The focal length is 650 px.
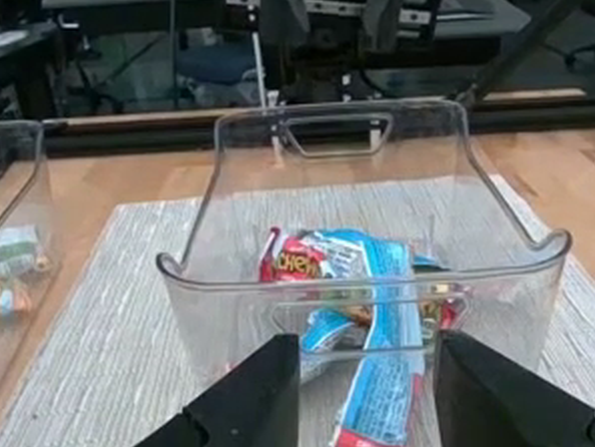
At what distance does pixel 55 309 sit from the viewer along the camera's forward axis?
0.447 m

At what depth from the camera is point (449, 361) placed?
0.308ft

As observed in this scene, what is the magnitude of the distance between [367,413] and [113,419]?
139mm

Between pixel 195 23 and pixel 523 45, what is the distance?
1.755ft

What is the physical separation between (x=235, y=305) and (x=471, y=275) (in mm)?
93

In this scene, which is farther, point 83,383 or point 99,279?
point 99,279

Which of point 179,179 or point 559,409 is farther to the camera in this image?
point 179,179

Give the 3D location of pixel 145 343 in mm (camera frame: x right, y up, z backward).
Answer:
(-94, -74, -401)

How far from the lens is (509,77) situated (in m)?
0.735

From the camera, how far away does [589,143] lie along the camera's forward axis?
26.94 inches

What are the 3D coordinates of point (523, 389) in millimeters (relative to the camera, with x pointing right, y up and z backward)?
(28, -21, -80)

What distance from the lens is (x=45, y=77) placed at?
2.026 metres

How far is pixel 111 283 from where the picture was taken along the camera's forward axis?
475 millimetres

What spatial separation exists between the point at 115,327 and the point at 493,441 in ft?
1.223

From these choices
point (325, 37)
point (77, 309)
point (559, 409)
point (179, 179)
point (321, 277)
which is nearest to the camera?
point (559, 409)

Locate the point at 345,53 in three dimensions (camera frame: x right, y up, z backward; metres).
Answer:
(0.042, 0.146, -0.563)

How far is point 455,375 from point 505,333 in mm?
192

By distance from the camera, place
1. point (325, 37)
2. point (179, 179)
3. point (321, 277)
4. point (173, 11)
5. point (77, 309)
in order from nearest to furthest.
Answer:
1. point (321, 277)
2. point (77, 309)
3. point (325, 37)
4. point (179, 179)
5. point (173, 11)

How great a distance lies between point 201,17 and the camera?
3.380 ft

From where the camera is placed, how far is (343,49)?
0.561 m

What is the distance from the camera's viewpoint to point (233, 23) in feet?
1.802

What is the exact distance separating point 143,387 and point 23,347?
99 mm

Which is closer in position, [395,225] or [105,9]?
[395,225]
